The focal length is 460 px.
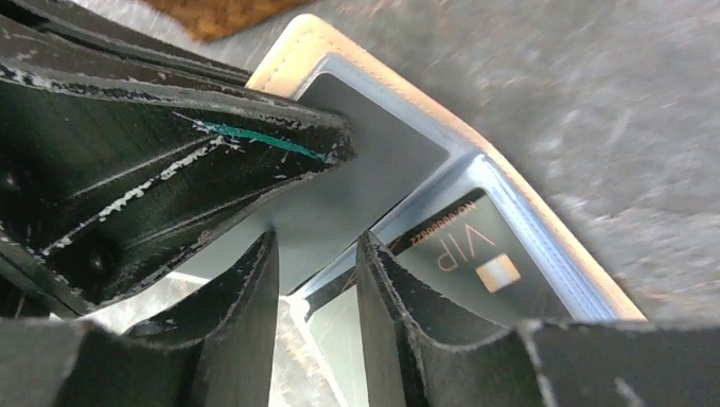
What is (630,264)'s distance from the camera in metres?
0.149

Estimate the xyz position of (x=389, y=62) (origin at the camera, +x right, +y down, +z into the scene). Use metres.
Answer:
(0.012, -0.060, 0.194)

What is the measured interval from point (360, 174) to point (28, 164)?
0.284 ft

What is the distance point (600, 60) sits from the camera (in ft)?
0.521

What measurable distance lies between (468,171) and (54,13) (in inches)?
4.66

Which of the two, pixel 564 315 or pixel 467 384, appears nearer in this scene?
pixel 467 384

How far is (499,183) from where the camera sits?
0.478ft

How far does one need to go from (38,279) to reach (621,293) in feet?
0.525

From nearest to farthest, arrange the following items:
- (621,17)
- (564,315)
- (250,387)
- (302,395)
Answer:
1. (250,387)
2. (564,315)
3. (621,17)
4. (302,395)

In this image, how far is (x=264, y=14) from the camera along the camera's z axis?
0.716 ft

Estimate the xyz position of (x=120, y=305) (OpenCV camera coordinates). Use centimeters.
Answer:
(-13.5, 5.8, 24.9)

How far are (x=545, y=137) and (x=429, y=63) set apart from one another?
5.4 cm

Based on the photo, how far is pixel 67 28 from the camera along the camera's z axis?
0.094m

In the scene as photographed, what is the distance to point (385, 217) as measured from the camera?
0.162 metres

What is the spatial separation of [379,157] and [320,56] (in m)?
0.039

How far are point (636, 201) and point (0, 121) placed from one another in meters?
0.173

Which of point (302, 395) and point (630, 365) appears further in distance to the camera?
point (302, 395)

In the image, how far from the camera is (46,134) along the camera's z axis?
0.301 feet

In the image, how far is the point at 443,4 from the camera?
0.186 m

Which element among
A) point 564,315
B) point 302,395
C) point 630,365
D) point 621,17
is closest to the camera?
point 630,365

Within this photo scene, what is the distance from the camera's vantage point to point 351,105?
0.397ft

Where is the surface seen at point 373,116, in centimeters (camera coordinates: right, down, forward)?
(0.4, -2.4, 12.5)

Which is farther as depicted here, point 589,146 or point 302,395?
point 302,395
